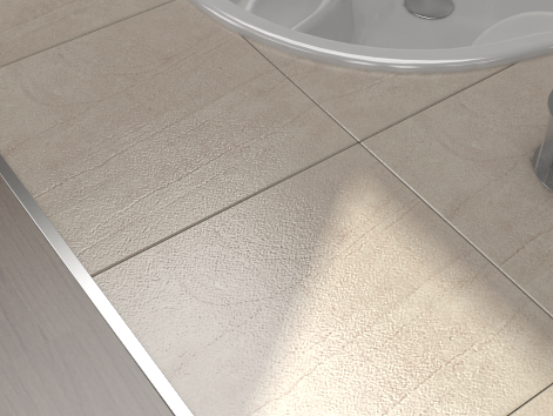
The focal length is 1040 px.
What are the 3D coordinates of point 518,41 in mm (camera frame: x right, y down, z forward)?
(435, -298, 1851)

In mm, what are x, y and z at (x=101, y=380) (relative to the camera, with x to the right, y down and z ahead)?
(-227, 221, 1378)

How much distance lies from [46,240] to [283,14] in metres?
1.21

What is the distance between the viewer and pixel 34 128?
170 cm

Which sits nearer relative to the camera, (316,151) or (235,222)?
(235,222)

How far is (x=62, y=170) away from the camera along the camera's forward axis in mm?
1632

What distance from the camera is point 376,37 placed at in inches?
115

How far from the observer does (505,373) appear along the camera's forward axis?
1399 millimetres

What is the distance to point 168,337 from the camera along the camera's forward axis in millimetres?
1425

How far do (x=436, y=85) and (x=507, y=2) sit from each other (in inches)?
53.8

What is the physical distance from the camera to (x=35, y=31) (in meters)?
1.87

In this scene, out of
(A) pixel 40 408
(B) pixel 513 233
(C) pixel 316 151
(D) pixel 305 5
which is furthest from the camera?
(D) pixel 305 5

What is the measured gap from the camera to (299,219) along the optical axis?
5.17ft

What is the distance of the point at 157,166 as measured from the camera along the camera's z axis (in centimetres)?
164

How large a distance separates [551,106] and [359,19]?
1453 mm

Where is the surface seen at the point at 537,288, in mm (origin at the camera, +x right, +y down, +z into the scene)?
(371, 114, 1497)

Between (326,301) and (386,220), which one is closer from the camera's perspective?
(326,301)

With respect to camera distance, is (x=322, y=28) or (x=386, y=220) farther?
(x=322, y=28)

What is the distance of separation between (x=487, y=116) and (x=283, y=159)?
36cm

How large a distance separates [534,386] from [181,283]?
499 millimetres

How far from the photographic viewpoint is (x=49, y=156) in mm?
1652

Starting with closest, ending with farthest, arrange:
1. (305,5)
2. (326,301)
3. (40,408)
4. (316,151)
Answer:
1. (40,408)
2. (326,301)
3. (316,151)
4. (305,5)

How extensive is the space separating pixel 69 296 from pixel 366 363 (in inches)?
16.6
